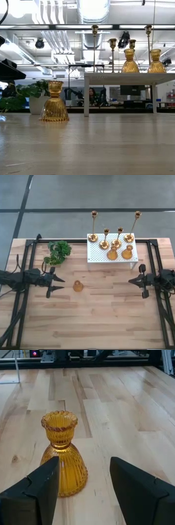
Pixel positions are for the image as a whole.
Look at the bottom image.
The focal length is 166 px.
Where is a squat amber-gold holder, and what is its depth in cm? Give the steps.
Position in the image: (63, 454)
Edges: (53, 411), (69, 496)
Apparent size = sqrt((69 - 53)**2 + (496 - 411)**2) = 86 px
Real size ~ 10.4 cm
Distance from the camera = focal length * real size / apparent size = 166 * 10.4 / 86 = 20.1 cm
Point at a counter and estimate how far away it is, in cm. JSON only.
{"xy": [151, 417], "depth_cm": 35.0}
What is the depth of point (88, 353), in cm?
67.8
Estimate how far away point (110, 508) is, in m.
0.189
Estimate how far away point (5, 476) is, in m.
0.228
